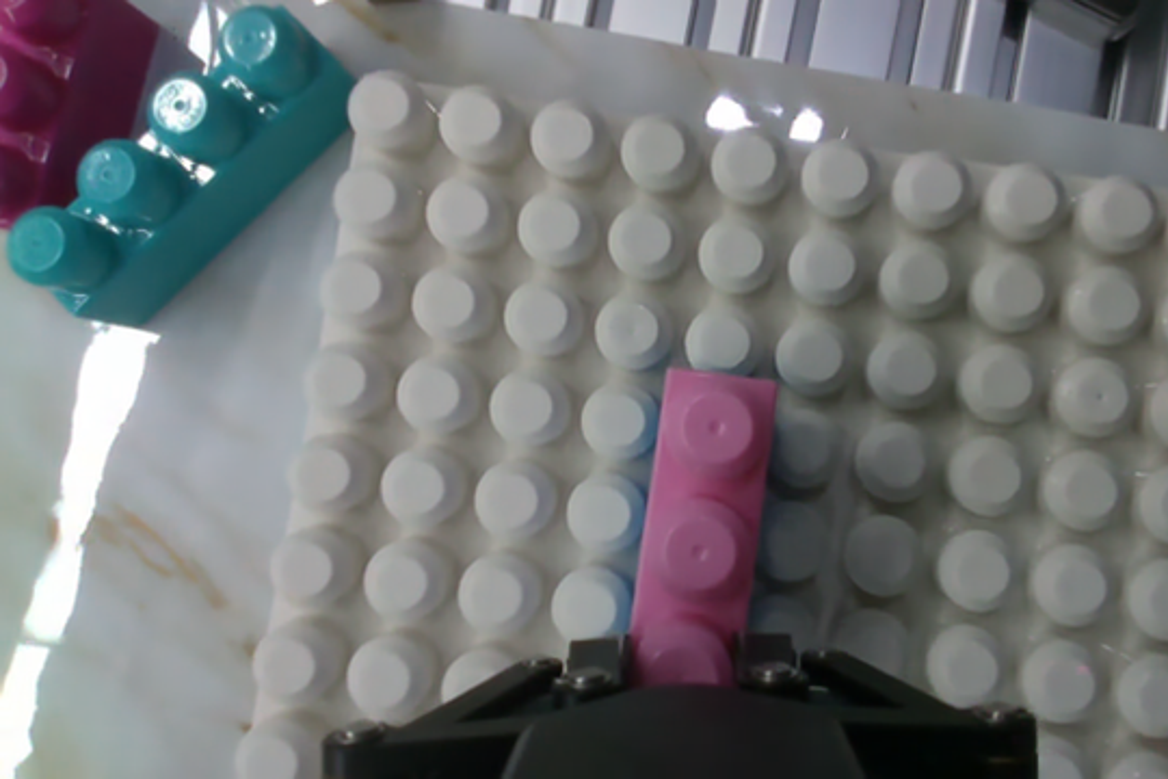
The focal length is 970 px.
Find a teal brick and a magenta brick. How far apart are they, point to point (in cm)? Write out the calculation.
Teal brick: pixel (247, 120), depth: about 33.6 cm
Magenta brick: pixel (74, 42), depth: about 34.1 cm
Difference in the image plane: about 6.9 cm
Depth difference = 34.1 - 33.6 = 0.5 cm
Total distance = sqrt(difference in the image plane^2 + depth difference^2) = sqrt(6.9^2 + 0.5^2) = 6.9 cm
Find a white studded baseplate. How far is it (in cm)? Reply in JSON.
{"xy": [1069, 353], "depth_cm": 33.6}
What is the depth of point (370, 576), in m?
0.33
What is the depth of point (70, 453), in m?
0.37
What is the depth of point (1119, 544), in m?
0.33
